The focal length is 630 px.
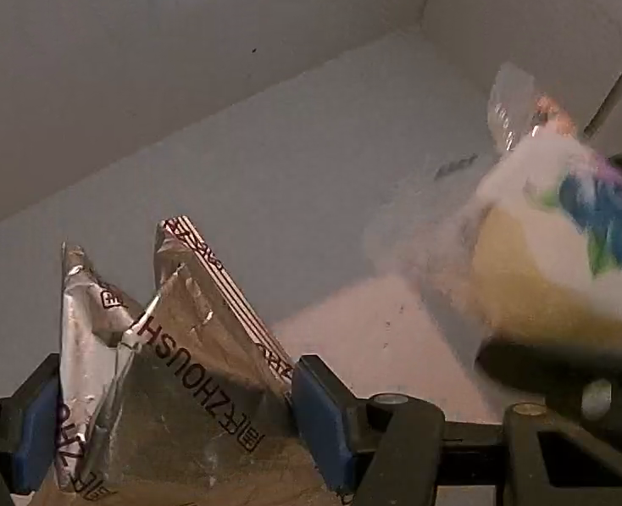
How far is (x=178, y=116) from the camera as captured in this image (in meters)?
0.237

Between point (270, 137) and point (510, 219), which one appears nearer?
point (510, 219)

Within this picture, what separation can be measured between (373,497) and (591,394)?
2.85 inches

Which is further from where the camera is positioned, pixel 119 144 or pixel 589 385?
pixel 119 144

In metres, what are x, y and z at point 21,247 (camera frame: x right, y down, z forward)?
(-0.107, -0.002, 0.220)

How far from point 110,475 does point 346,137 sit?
171mm

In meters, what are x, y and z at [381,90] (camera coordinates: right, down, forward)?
(0.032, -0.069, 0.266)

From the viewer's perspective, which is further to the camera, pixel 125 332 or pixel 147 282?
pixel 147 282

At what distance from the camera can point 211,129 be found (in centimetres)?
24.8

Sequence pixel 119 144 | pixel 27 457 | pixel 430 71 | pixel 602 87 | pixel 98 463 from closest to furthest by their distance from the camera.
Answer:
pixel 27 457 → pixel 98 463 → pixel 602 87 → pixel 119 144 → pixel 430 71

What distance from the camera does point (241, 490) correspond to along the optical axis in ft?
0.430

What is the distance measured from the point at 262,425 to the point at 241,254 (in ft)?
0.340

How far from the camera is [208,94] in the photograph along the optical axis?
0.780 ft

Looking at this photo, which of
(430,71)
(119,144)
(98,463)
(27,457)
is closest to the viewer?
(27,457)

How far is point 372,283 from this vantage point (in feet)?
0.755

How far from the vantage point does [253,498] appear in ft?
0.432

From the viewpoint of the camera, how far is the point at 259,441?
13.3cm

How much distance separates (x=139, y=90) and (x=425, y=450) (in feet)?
0.551

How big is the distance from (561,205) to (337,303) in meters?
0.106

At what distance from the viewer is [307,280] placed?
22.8cm

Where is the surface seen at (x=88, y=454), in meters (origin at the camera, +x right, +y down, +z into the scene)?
(-0.044, 0.042, 0.120)

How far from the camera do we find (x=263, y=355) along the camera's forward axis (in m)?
0.143
